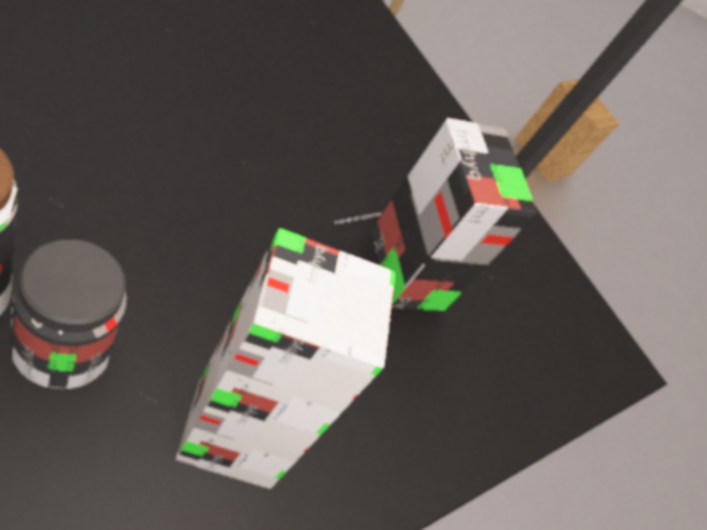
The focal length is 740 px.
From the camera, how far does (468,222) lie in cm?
59.1

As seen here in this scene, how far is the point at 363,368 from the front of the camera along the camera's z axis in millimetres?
397

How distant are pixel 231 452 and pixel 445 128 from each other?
314 mm

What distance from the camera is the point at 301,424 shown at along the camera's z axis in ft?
1.495

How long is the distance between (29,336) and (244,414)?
0.149 meters

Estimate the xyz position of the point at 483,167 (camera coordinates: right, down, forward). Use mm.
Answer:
(104, -78, 602)

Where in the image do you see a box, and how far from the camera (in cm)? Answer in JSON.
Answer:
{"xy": [451, 215], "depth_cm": 60.2}

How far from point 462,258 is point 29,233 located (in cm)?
35.6

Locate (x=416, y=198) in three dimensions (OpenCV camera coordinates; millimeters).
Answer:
(55, -58, 656)

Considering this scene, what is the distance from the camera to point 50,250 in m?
0.473

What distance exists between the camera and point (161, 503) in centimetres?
50.4

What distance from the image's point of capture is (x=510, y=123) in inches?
99.67

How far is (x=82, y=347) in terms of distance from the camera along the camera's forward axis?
18.70 inches

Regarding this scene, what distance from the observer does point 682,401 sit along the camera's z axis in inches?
82.21
